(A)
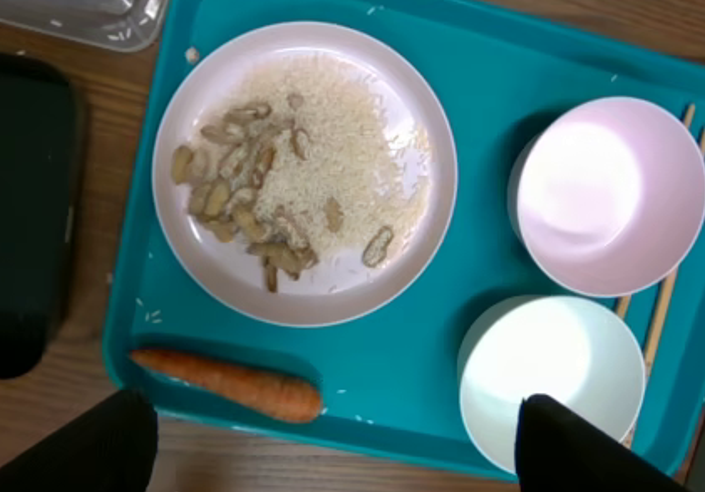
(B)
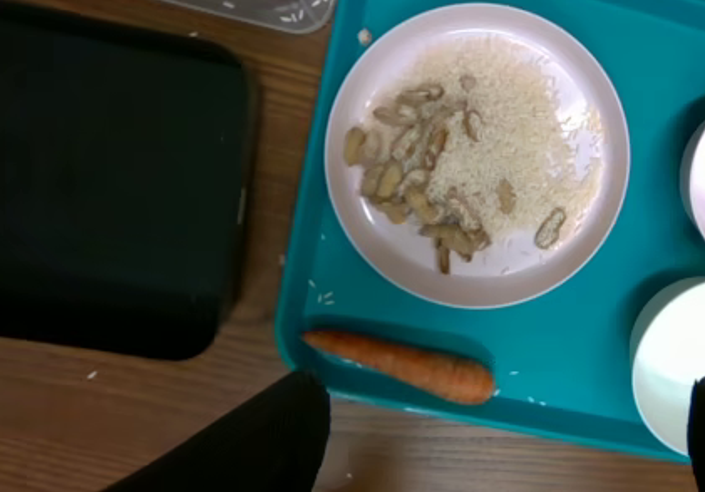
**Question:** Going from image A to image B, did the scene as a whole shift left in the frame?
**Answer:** no

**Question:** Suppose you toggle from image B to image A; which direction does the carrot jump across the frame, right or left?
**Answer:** left

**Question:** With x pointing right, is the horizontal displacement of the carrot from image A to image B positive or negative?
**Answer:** positive

